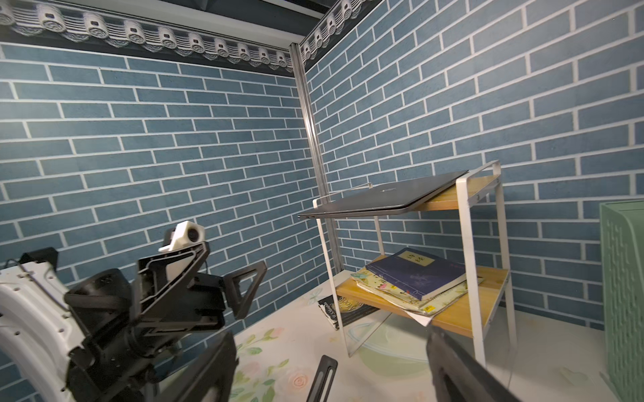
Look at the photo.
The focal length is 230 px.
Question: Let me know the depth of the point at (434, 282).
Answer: Approximately 43 centimetres.

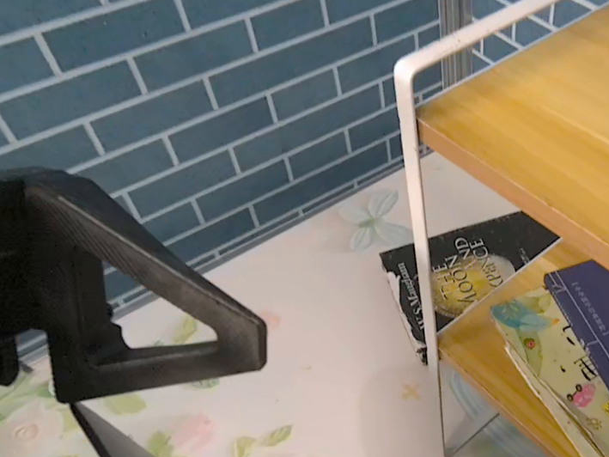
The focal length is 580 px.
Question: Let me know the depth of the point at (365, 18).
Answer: Approximately 78 centimetres.

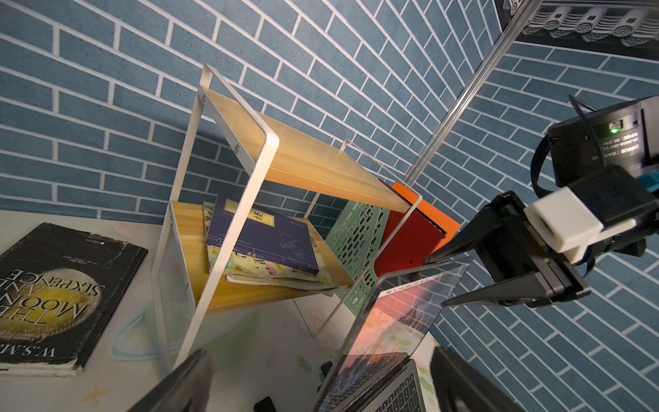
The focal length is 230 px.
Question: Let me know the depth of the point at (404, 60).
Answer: Approximately 61 centimetres.

